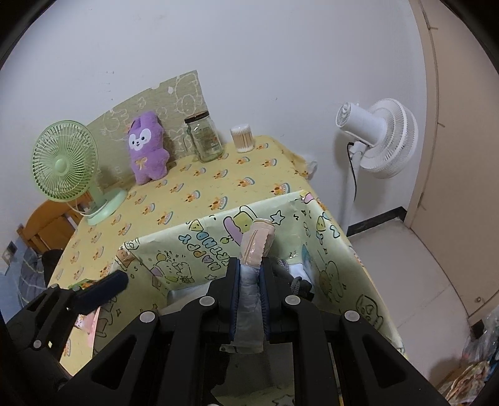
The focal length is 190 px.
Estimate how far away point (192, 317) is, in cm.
6.8
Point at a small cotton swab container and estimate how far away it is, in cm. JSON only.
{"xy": [241, 139], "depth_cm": 50.6}
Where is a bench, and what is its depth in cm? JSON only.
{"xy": [218, 184], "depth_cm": 41.4}
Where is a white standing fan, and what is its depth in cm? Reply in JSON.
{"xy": [380, 137], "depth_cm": 46.1}
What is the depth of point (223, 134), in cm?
60.8
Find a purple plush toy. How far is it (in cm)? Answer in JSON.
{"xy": [146, 150], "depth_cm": 49.3}
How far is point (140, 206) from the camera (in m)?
0.438
